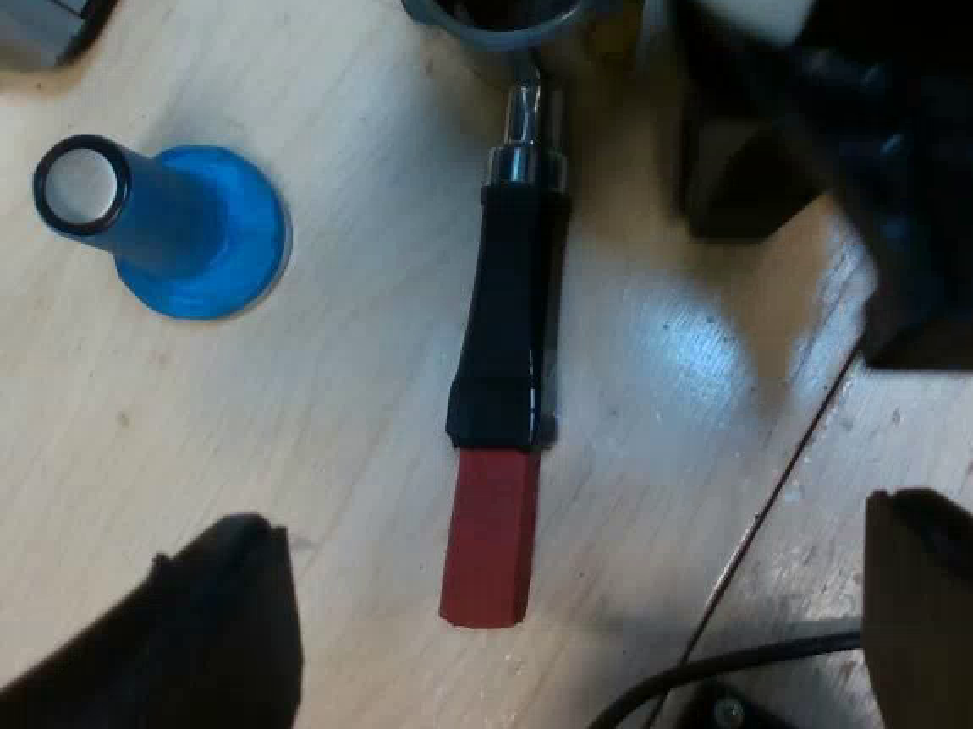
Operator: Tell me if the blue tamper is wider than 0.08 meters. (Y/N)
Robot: N
